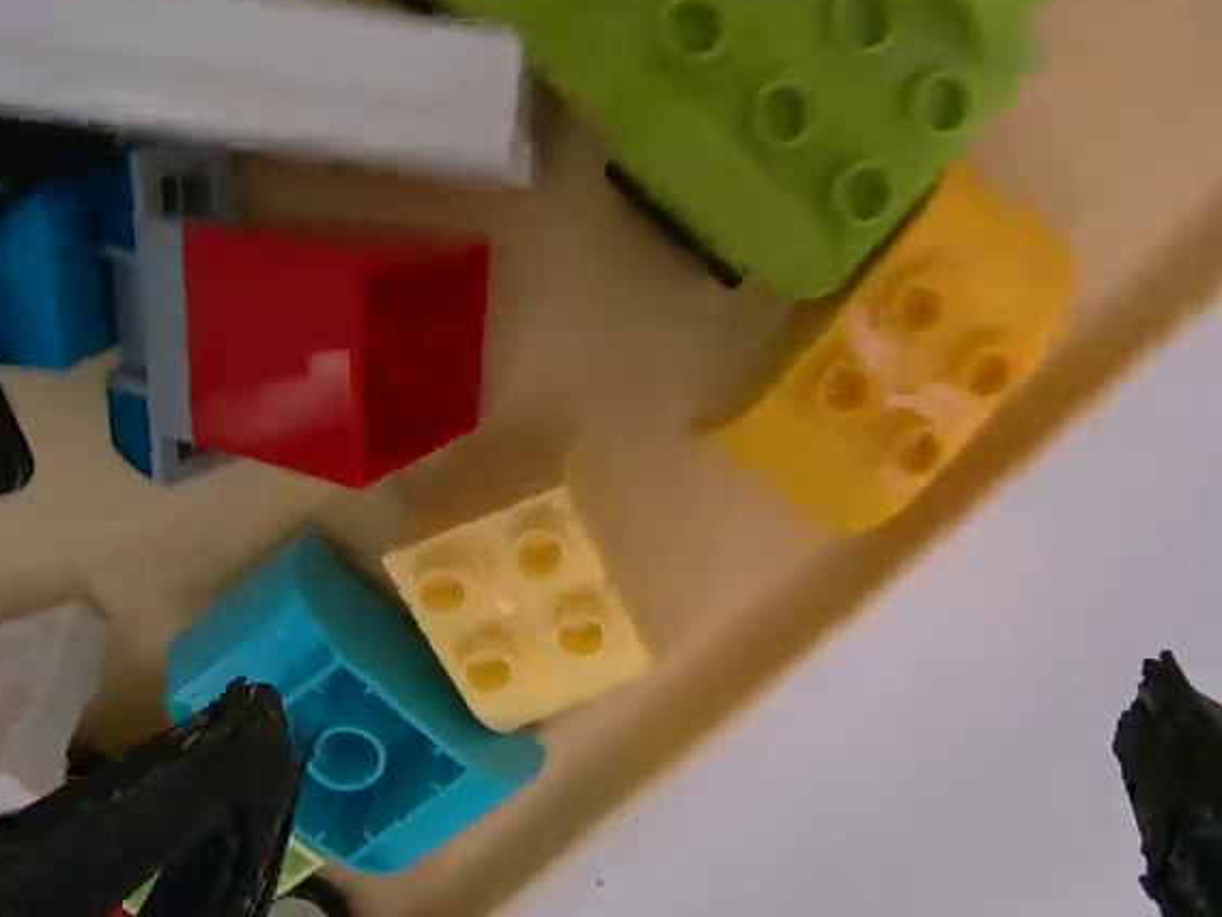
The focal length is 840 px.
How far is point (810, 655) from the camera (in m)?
0.176
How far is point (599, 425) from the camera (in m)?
0.154
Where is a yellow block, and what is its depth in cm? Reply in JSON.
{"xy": [958, 311], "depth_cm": 13.5}
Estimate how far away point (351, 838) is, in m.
0.150
